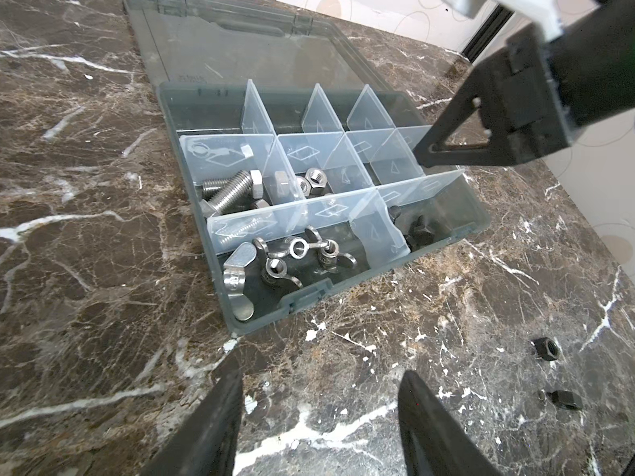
the dark hex nut near (x=547, y=349) from gripper fingertips = 0.338 m
